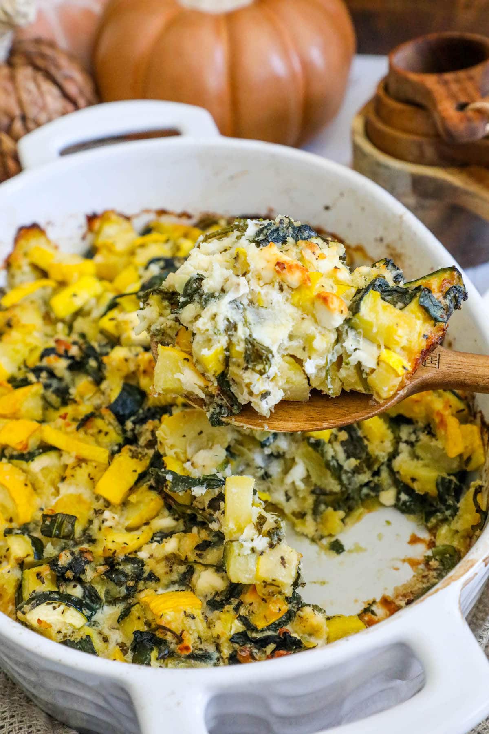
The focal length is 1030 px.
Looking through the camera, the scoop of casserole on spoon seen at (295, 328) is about 13.9 in away.
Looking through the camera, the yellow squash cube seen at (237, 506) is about 14.3 in away.
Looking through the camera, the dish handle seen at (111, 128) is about 19.7 in away.
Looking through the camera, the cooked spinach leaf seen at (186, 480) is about 15.2 in away.
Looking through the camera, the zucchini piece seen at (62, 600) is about 14.3 in away.
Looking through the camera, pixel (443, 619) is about 12.4 in away.
